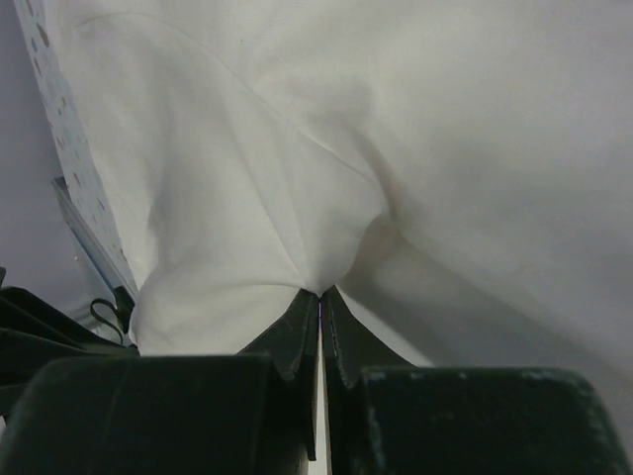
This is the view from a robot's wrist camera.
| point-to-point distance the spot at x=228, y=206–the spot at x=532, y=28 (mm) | 146 |
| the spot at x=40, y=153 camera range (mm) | 493 |
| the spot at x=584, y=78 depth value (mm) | 74 |
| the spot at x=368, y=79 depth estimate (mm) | 111 |
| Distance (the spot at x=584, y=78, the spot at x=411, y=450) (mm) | 79 |
